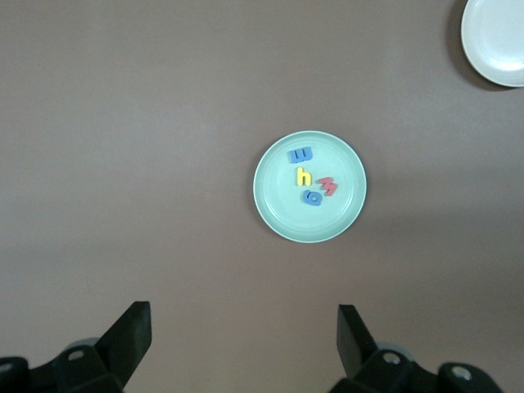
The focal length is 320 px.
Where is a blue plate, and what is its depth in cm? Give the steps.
Position in the image: (306, 209)
Edges: (270, 226), (350, 146)
Size in pixels = √((350 − 270)² + (226 − 146)²) = 113 px
Physical size ≈ 20.0 cm
Distance from the camera = focal length × physical size / size in pixels = 320 × 20.0 / 113 = 56.6 cm
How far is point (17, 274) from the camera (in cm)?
63.6
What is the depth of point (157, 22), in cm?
55.8
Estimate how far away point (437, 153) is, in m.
0.570
